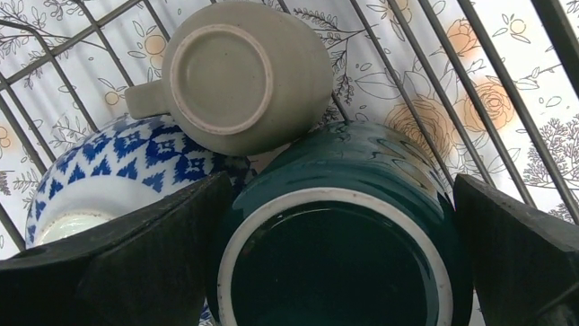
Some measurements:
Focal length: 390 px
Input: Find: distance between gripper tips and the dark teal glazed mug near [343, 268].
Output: That's about 5 cm.
